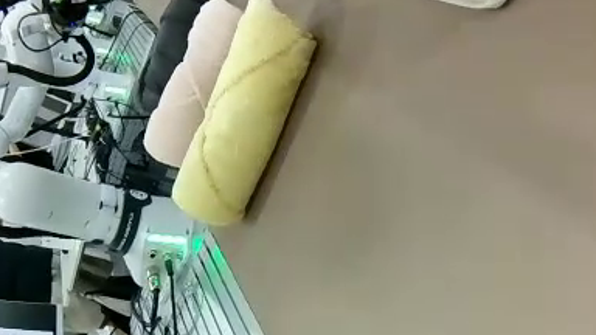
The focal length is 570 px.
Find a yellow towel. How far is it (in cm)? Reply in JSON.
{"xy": [264, 67], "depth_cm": 50.5}
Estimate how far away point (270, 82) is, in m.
0.512
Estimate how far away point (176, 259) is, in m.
1.066
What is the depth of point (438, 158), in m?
0.357
